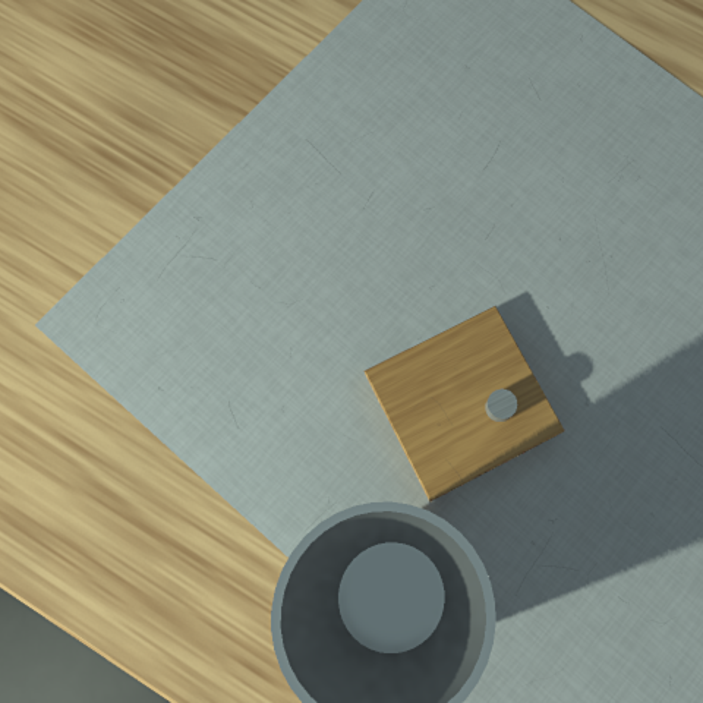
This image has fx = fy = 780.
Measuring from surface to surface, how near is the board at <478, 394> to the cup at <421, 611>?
15mm.
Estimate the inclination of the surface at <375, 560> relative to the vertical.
90 degrees.
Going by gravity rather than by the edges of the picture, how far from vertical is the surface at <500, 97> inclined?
90 degrees.
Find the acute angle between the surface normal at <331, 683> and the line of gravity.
82 degrees.
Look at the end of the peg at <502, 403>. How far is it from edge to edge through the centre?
12mm.
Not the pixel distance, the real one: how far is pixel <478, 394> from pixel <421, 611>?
91mm.
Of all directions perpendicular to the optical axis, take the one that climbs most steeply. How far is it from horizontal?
14 degrees.
